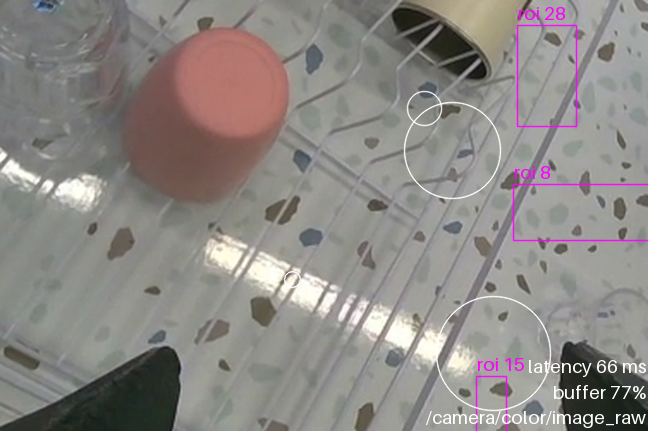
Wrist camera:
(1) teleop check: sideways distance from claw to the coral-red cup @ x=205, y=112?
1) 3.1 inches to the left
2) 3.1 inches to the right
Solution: 1
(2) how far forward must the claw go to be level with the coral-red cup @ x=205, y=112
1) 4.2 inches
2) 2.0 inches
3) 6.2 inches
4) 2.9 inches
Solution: 3
